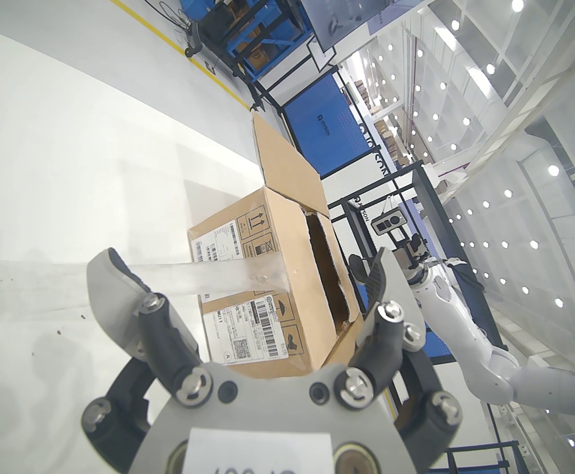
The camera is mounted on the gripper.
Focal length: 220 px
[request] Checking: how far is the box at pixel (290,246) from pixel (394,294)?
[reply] 7.7 in
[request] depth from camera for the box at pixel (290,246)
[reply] 11.3 in
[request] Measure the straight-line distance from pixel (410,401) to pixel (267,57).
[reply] 149.6 in
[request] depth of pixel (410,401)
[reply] 2.7 in
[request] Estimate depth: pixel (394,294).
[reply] 3.7 in
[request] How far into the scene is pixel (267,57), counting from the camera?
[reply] 112.3 in
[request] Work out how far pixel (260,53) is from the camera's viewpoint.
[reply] 108.9 in
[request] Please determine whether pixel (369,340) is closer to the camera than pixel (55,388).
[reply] yep
